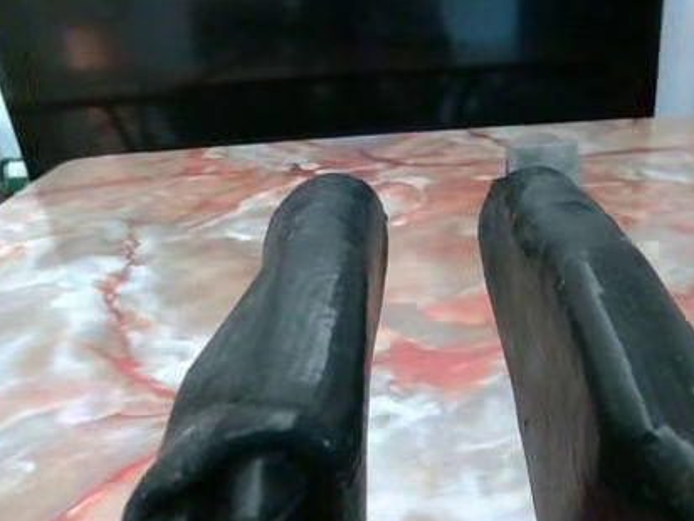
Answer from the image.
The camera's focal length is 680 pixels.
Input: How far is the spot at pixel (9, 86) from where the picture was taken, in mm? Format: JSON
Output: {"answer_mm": 1120}
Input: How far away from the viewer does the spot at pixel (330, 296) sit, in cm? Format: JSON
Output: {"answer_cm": 6.8}
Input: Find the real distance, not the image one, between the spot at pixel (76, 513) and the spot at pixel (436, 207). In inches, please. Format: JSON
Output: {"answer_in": 14.9}
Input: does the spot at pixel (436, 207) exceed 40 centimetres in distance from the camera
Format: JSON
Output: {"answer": true}
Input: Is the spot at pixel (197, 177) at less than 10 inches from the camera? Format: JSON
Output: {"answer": false}
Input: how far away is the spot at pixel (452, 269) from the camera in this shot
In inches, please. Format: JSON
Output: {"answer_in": 18.1}
